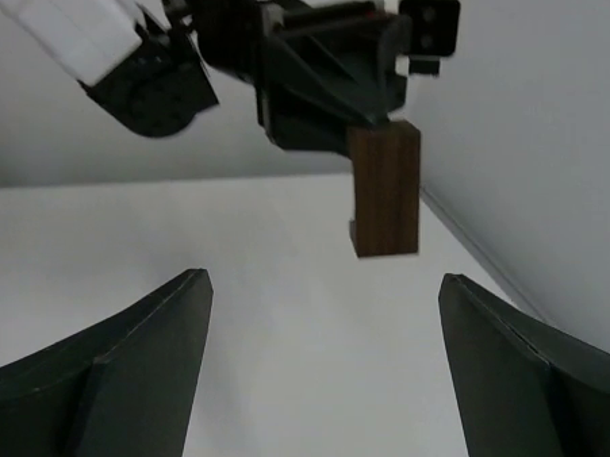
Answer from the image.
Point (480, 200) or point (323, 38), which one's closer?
Point (323, 38)
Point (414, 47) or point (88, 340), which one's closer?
Point (88, 340)
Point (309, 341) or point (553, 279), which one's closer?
Point (309, 341)
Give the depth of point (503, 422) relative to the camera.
~0.10 meters
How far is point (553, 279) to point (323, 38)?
~0.58 meters
